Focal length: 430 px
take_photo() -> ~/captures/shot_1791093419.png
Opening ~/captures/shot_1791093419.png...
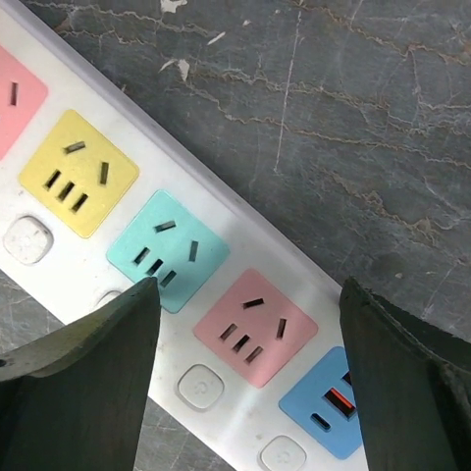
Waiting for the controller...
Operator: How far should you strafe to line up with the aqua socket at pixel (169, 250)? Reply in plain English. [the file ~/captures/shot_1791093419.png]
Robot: The side offset from the fingertips to the aqua socket at pixel (169, 250) works out to 2.9 cm left.
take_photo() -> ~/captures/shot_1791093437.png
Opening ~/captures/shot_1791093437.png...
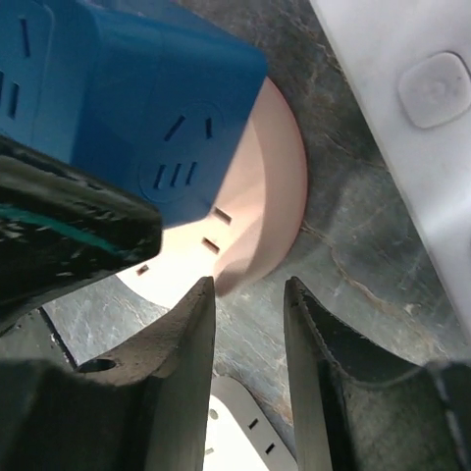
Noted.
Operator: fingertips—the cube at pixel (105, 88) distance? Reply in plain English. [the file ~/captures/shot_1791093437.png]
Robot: From the end effector fingertips to the cube at pixel (105, 88) it is 8.5 cm.
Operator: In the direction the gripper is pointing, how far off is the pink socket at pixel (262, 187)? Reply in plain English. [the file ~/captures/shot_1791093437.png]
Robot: For the fingertips to be even with the pink socket at pixel (262, 187), the arm must advance 1.8 cm.
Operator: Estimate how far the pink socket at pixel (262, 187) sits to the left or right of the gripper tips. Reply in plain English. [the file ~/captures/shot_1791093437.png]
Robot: Taken left-right from the claw, the pink socket at pixel (262, 187) is located 0.4 cm right.
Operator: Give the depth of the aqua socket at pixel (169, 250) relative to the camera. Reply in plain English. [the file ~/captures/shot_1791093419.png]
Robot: The z-distance from the camera to the aqua socket at pixel (169, 250) is 15.1 cm.
